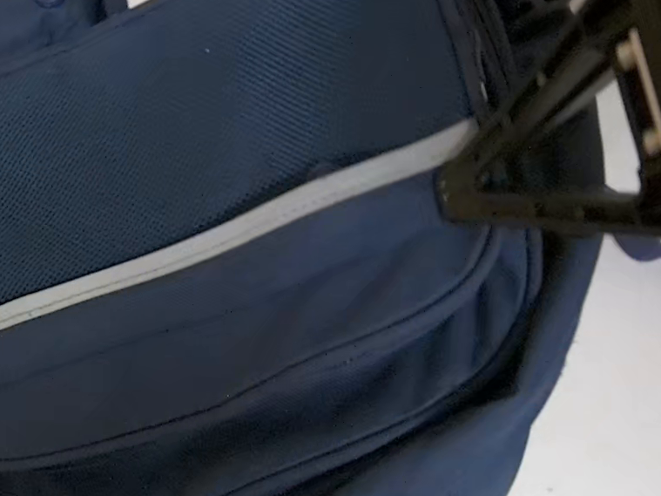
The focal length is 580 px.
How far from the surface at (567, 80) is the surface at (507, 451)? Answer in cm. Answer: I get 11.3 centimetres.
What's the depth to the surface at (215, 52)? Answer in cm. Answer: Looks like 21.3 centimetres.
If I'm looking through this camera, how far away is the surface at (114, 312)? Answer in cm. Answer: I'd estimate 19.1 centimetres.
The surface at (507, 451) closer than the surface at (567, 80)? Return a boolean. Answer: False
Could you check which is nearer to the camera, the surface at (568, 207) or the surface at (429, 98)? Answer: Should be the surface at (568, 207).
